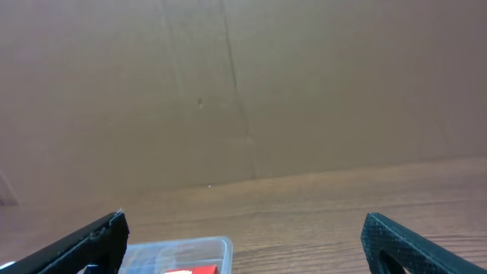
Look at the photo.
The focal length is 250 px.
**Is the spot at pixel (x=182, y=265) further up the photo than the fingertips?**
no

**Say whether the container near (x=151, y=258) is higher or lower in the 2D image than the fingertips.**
lower

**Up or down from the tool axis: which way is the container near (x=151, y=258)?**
down

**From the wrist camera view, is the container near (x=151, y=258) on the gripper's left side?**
yes

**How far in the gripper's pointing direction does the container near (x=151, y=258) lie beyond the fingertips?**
roughly 160 mm

